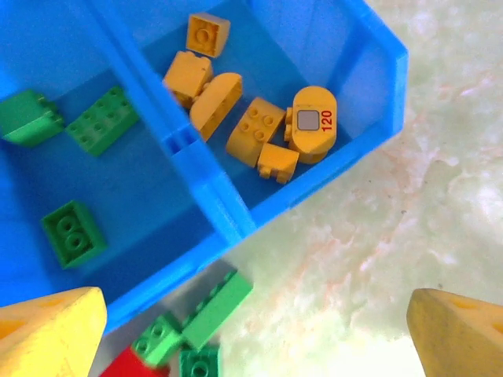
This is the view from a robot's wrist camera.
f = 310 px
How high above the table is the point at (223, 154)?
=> It's 0 mm up.
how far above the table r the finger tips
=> The drop is 187 mm.
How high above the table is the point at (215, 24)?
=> It's 29 mm up.
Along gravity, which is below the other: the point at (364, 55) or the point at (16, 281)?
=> It's the point at (16, 281).
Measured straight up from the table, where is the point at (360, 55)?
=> It's 92 mm up.
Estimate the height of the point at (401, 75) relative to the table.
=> Its height is 102 mm.
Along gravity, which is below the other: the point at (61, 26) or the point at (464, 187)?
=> The point at (464, 187) is lower.
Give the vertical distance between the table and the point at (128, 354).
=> Its height is 31 mm.
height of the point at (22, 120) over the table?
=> Its height is 35 mm.
